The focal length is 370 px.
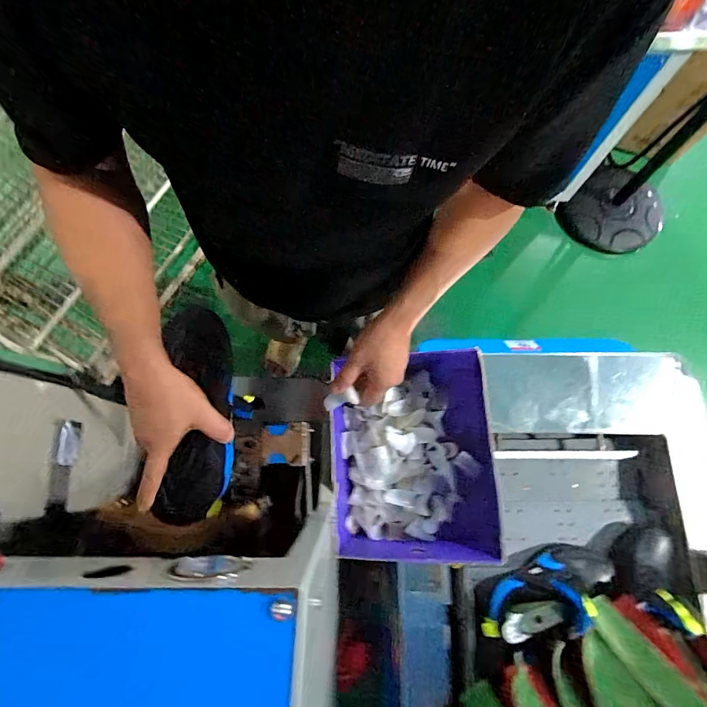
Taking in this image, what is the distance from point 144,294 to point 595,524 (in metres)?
0.86

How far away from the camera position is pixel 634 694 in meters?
0.54

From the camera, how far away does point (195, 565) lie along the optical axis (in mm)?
266

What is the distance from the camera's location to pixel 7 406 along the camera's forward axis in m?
0.92

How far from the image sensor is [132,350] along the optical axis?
0.40 m

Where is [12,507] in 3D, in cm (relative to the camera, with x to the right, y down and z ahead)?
(-83.7, 37.8, 91.7)

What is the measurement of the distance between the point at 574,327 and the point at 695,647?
1216 mm

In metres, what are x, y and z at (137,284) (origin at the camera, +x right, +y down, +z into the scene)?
(-0.236, -0.076, 0.410)

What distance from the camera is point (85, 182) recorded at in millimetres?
380

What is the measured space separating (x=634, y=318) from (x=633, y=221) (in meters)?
0.41

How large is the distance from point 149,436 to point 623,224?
6.311 ft

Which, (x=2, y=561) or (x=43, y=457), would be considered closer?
(x=2, y=561)

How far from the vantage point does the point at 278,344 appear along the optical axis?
71.0cm

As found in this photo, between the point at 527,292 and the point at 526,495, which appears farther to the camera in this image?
the point at 527,292

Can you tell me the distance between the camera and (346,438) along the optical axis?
0.68 meters

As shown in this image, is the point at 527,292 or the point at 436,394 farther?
the point at 527,292

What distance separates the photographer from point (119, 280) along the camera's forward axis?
39.6cm

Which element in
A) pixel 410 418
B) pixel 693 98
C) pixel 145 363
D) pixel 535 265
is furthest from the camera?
pixel 535 265

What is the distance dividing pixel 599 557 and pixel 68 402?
138.1 centimetres

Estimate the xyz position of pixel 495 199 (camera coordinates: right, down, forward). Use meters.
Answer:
(0.162, -0.176, 0.426)

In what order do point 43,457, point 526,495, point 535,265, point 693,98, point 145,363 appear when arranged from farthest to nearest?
point 535,265, point 693,98, point 43,457, point 526,495, point 145,363

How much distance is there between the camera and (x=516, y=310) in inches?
62.85
